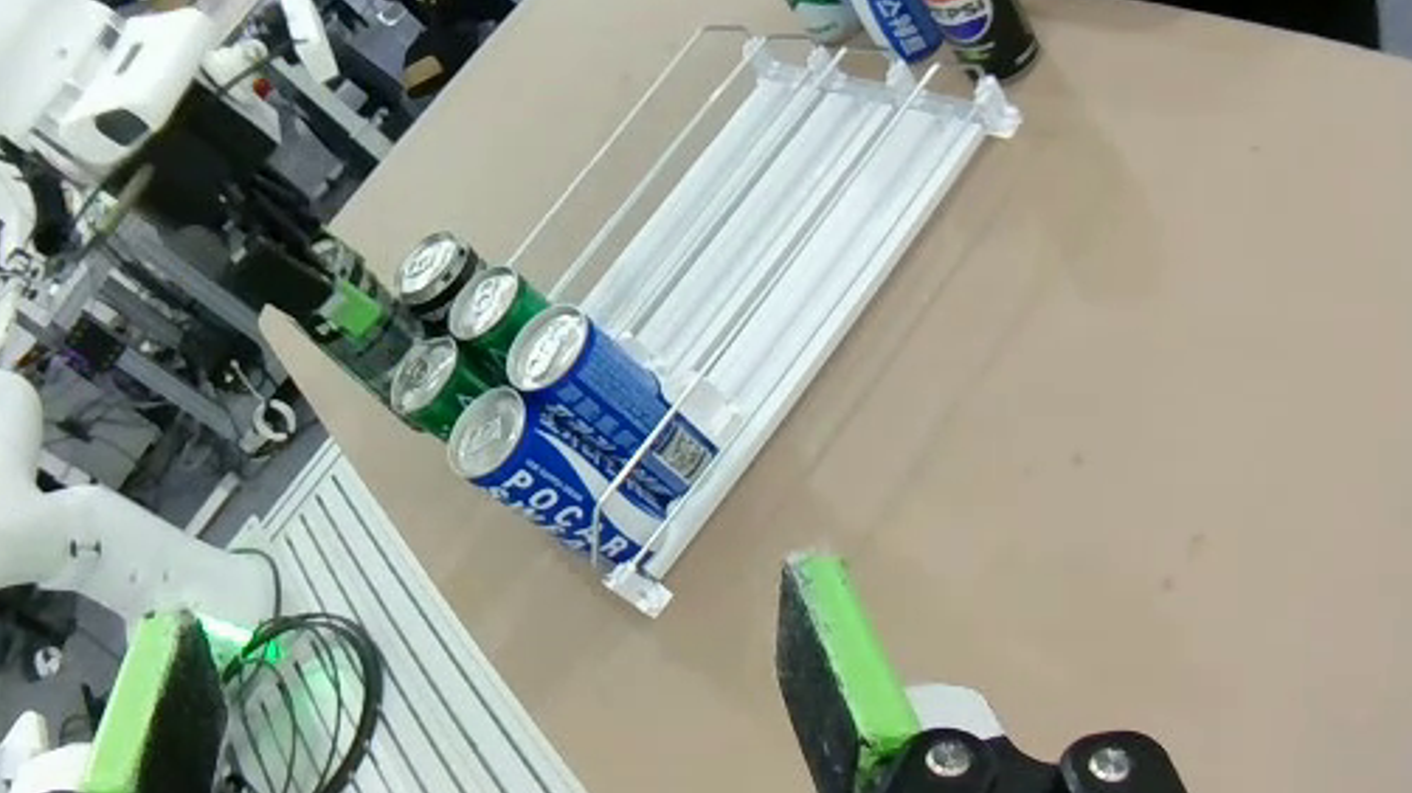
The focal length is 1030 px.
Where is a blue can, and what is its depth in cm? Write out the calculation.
Location: (502, 445)
Edges: (529, 515), (573, 449)
Size in the image = sqrt((573 - 529)^2 + (515 - 449)^2) = 79 px
Actual size: about 4.2 cm
Distance from the camera = focal length * actual size / size in the image = 1030 * 4.2 / 79 = 54.8 cm
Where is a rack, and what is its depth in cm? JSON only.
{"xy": [788, 184], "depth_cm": 68.8}
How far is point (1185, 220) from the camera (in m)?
0.48
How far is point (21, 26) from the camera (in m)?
0.44
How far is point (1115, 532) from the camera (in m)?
0.42
